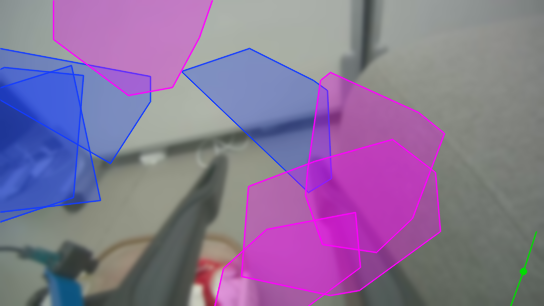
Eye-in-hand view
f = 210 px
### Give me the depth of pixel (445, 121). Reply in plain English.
15.3 centimetres from the camera.

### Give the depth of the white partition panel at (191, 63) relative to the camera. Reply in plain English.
Roughly 55.0 centimetres.

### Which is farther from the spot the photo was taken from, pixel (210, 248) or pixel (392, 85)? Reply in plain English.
Pixel (210, 248) is further away.

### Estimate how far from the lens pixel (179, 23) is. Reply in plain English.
Maybe 48.4 centimetres.

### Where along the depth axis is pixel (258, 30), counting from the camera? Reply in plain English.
It's 50.1 centimetres away.

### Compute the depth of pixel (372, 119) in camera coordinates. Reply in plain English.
That's 22.7 centimetres.

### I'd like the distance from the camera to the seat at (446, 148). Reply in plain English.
About 14.2 centimetres.

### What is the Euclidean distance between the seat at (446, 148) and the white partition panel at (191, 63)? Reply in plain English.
approx 57.6 centimetres

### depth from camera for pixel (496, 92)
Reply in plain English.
The camera is 14.4 centimetres from pixel (496, 92).

